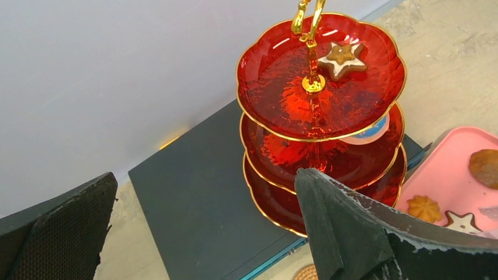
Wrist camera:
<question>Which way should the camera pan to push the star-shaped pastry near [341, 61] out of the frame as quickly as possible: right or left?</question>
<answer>left</answer>
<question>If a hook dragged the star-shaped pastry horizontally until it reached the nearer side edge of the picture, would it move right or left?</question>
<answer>right</answer>
